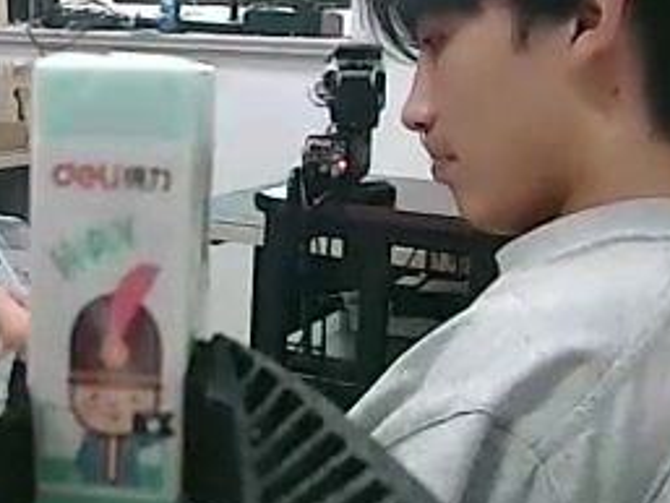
From the lens, the spot at (577, 298) is about 0.543 metres away.
Depth-wise, of the spot at (170, 475) and the spot at (580, 170), the nearer is the spot at (170, 475).
Measured point to point, the spot at (577, 298) and the spot at (173, 501) are 0.432 metres apart.
Relative to the camera, the spot at (248, 139) sits at a depth of 2.446 metres.
From the viewpoint of this photo, the spot at (40, 407) is 0.127 metres away.
The spot at (580, 170) and the spot at (170, 475) are 0.544 metres apart.
Of the pair the spot at (585, 345) and the spot at (173, 501), the one farther out is the spot at (585, 345).
